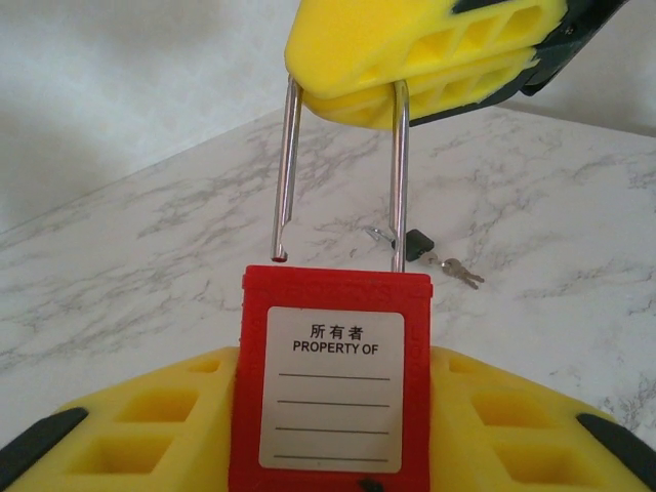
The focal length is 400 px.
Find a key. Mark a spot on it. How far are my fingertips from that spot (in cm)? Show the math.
Where the fingertips would meet: at (330, 369), depth ~ 9.5 cm
Key: at (452, 267), depth ~ 37.7 cm
Ahead = object depth - fingertip depth = 37.7 - 9.5 = 28.2 cm
Right of the fingertips ~ 11.7 cm
Down from the fingertips ~ -0.8 cm
Distance = sqrt(ahead**2 + right**2 + down**2) = sqrt(28.2**2 + 11.7**2 + (-0.8)**2) = 30.5 cm
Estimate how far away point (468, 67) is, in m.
0.103
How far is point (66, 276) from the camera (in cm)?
43.6
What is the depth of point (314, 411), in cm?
7.4
